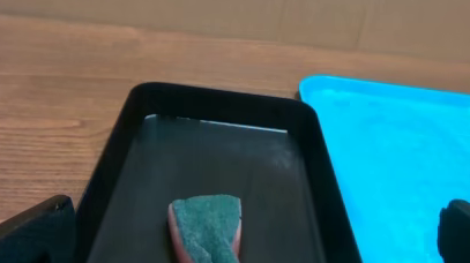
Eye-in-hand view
Are my finger tips less than 20 inches off from the pale blue plate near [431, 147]? Reply YES or NO. -> YES.
The sponge sits on which side of the fingers, left or right? -> The answer is left.
Relative to the claw's center line in the wrist camera, how far up or down is the sponge? -> Target offset 5.2 inches down.
